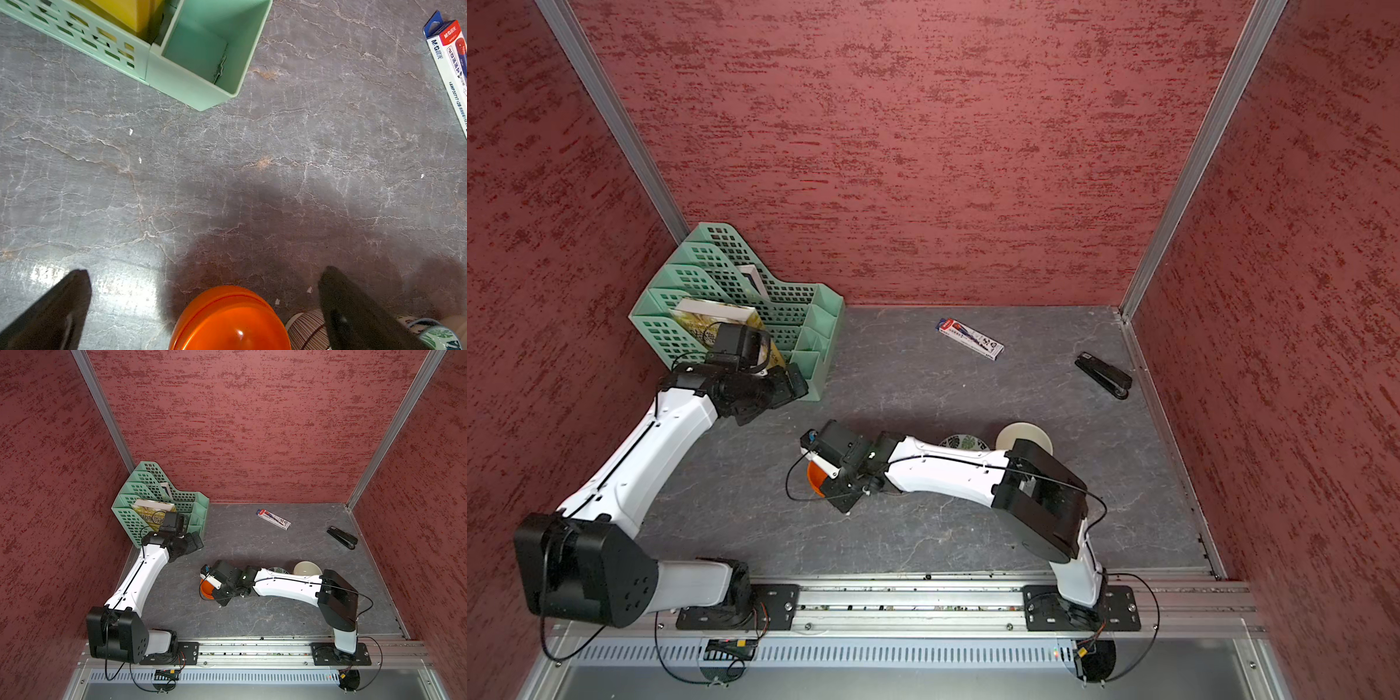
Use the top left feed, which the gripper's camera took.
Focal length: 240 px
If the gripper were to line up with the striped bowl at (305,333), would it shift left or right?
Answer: right
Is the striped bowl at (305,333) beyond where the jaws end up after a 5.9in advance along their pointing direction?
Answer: no
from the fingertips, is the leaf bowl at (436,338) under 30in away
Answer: yes
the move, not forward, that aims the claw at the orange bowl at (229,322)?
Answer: right 0.9in, down 5.4in
